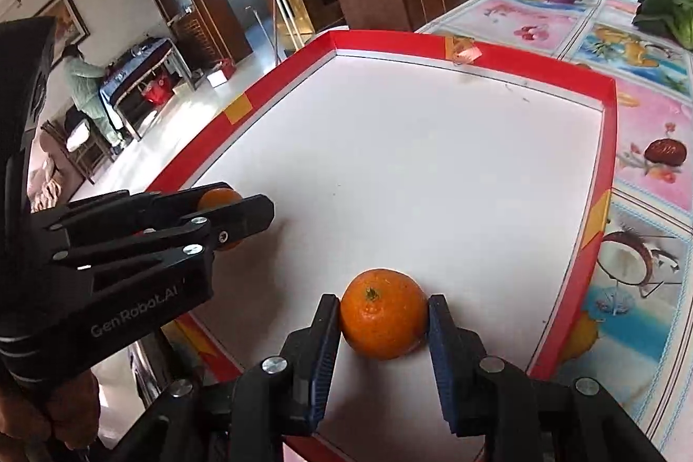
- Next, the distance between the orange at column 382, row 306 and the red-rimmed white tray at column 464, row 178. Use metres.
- 0.10 metres
